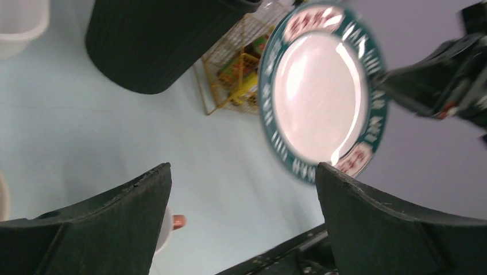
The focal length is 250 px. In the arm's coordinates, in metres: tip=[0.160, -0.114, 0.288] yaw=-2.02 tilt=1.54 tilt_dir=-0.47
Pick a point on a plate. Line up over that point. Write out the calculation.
Plate: pixel (323, 106)
Spot straight below the gripper: (99, 254)
Gap right in the picture ~ 0.118 m
Gap up in the picture ~ 0.128 m
Picture right, in the arm's axes = (cos(yaw), sin(yaw)) = (cos(-2.02), sin(-2.02)) = (-0.434, -0.901)
Picture up, in the arm's axes = (-sin(yaw), cos(yaw)) = (0.901, -0.434)
Move = gap right * picture right + gap up * picture up = 0.118 * (-0.434, -0.901) + 0.128 * (0.901, -0.434) = (0.064, -0.162) m
Goal = tip + move = (0.160, -0.114) + (0.064, -0.162) = (0.224, -0.276) m
Length of the move = sqrt(0.064**2 + (-0.162)**2) = 0.174 m
Already lined up (within 0.02 m)? 0.174 >= 0.02, so no
